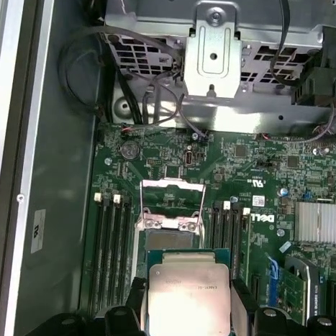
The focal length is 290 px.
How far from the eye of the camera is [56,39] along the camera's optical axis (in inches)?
7.42

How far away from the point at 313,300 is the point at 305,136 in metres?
0.17

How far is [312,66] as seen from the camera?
0.838ft

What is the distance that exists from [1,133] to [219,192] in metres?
0.27

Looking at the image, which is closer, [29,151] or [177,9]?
[29,151]

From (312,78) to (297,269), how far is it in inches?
6.79

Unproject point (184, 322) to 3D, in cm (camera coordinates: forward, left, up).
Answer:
(14.2, -0.8, -7.8)

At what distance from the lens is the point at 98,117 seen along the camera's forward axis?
0.32 metres

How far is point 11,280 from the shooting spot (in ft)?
0.53

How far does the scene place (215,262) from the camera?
153 millimetres

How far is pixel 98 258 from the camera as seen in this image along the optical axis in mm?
307

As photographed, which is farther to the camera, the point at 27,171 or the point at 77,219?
the point at 77,219

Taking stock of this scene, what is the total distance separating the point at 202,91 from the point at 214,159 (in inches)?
3.82

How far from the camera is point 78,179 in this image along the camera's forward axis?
11.21 inches

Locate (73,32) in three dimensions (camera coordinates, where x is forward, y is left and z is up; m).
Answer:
(0.219, 0.073, 0.104)

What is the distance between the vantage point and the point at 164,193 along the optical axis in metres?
0.31
